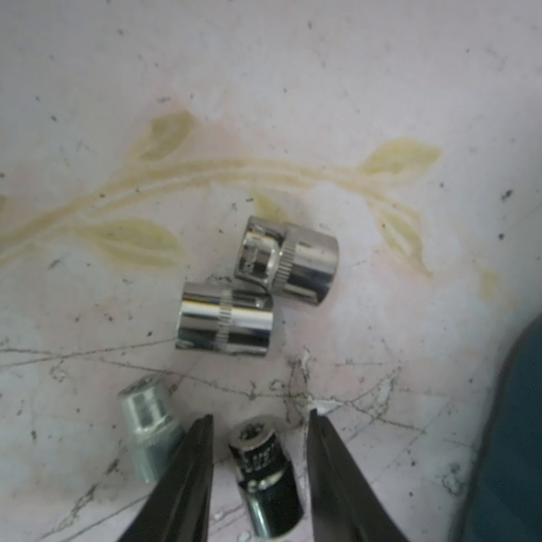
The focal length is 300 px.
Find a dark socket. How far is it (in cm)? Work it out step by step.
Location: (266, 474)
Endpoints: (237, 485), (293, 471)
Apparent span = sqrt((293 - 237)^2 + (485 - 471)^2) = 58 px
Real span: about 1.8 cm
Distance = focal length * real span / apparent span = 300 * 1.8 / 58 = 9.3 cm
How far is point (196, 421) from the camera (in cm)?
9.3
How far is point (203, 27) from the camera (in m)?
0.089
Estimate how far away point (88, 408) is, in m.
0.093
